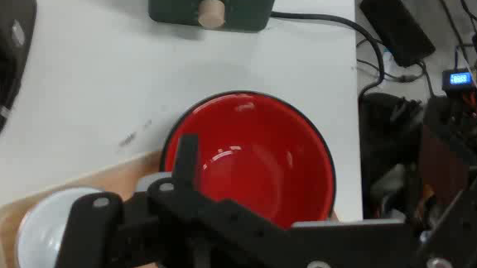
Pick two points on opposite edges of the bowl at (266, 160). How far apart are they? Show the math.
Physical size ≈ 15.2 cm
Edges: (178, 122), (335, 185)
Size in the image = √((335 − 178)² + (185 − 122)²) = 169 px
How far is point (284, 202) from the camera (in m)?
0.487
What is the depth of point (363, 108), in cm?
105.6
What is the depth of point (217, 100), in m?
0.465
